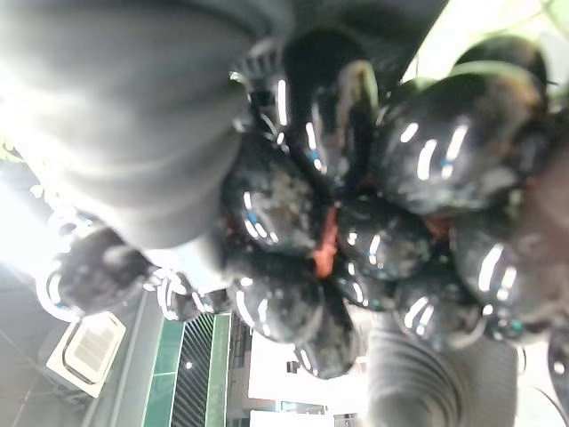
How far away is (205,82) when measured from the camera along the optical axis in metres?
0.052

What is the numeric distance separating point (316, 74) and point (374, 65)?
0.023 metres

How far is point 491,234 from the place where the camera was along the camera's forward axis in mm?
61

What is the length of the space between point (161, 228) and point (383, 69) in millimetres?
74

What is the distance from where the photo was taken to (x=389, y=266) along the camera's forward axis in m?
0.071

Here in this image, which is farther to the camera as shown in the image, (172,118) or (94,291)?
(94,291)

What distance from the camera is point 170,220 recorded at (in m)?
0.064

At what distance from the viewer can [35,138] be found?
0.047 metres

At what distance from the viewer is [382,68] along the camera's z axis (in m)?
0.079

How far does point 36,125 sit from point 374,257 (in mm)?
74

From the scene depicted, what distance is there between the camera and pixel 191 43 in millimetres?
47

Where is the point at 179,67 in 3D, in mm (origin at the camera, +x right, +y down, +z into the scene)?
(-16, -27, 48)

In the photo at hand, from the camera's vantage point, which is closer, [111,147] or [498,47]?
[111,147]

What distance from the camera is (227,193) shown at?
69 mm

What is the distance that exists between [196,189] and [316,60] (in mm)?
40

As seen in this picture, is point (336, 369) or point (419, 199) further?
point (336, 369)

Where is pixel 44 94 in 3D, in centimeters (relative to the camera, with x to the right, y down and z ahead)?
(-3.5, -2.0, 4.3)

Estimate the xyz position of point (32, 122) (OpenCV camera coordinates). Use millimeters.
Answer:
(-38, -17, 45)

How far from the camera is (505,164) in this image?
0.054m

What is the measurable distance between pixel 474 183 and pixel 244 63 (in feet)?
0.190
